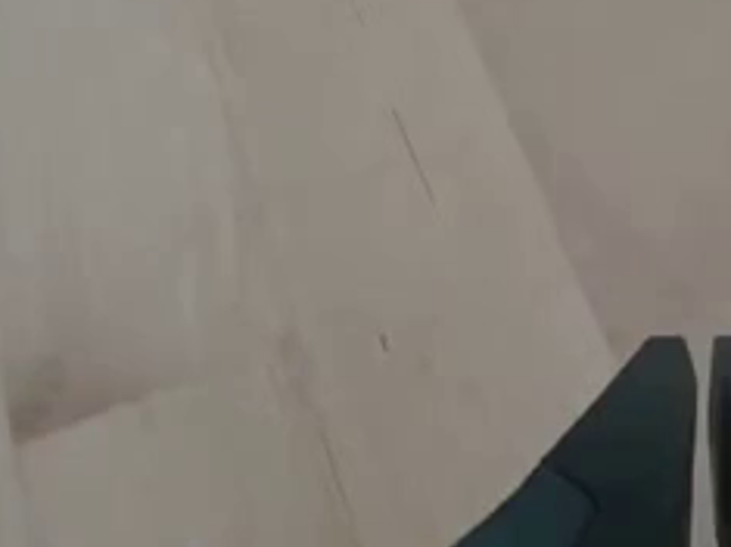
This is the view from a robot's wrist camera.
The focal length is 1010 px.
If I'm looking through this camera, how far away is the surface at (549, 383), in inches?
6.4 in
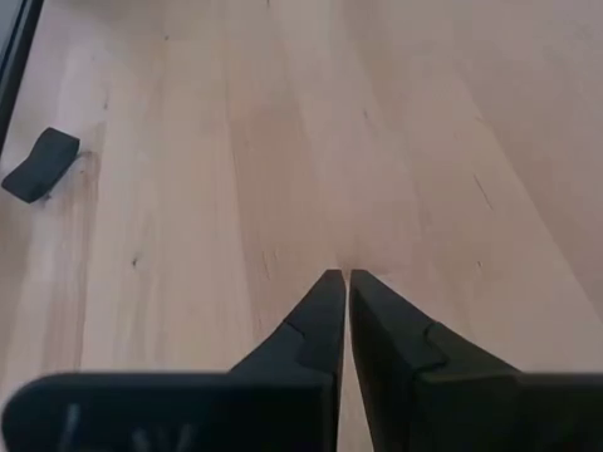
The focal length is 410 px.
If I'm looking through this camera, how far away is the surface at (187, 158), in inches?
10.3 in
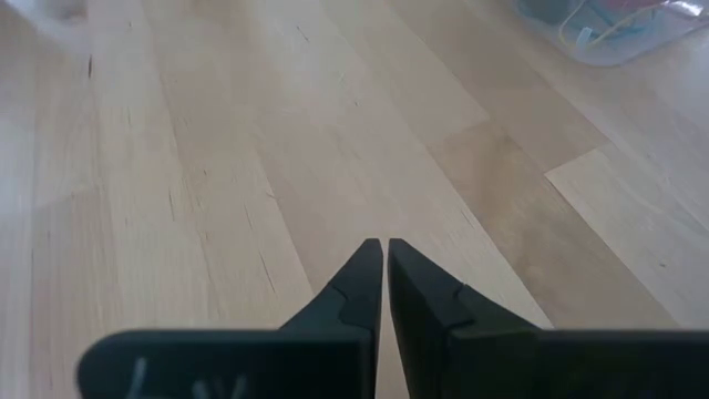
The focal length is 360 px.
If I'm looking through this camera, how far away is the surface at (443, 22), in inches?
10.9 in
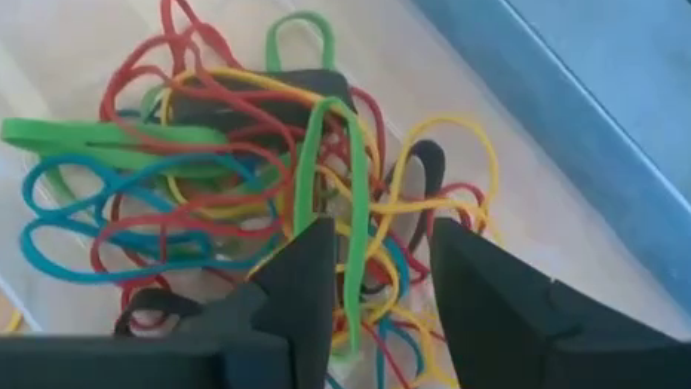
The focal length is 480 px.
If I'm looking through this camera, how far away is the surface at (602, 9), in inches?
9.2 in
